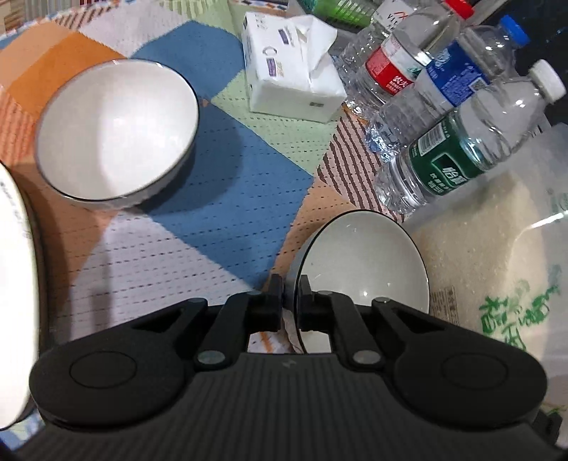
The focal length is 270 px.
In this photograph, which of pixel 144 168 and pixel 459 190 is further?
pixel 459 190

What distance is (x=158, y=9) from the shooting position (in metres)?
0.26

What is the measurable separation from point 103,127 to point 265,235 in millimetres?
165

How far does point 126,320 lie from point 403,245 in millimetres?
216

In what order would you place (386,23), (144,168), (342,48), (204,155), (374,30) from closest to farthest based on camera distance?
(144,168) → (204,155) → (386,23) → (374,30) → (342,48)

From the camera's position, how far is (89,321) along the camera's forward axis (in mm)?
139

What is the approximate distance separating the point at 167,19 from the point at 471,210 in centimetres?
43.2

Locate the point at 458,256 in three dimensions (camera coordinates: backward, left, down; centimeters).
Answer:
(-19.4, -14.7, 3.2)

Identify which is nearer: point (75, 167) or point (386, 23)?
point (75, 167)

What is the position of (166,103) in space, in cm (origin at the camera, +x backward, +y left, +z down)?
(-17.3, 9.2, -8.9)

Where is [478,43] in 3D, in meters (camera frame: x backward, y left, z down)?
(-0.151, -0.172, -0.160)

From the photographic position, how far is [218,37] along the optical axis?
0.28m

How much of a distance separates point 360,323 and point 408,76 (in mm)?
278

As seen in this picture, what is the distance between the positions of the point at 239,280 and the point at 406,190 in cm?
18.5

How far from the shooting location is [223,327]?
0.254 feet

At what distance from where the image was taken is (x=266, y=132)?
0.25 m

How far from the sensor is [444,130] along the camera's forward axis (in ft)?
0.63

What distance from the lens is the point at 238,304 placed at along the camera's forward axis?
0.10 m

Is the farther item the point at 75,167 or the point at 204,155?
the point at 204,155

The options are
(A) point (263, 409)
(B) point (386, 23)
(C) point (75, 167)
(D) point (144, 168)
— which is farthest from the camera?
(B) point (386, 23)

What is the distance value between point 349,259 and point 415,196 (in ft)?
0.35

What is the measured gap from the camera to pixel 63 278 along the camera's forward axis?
0.455 feet

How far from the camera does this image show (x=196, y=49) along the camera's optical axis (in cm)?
25.8
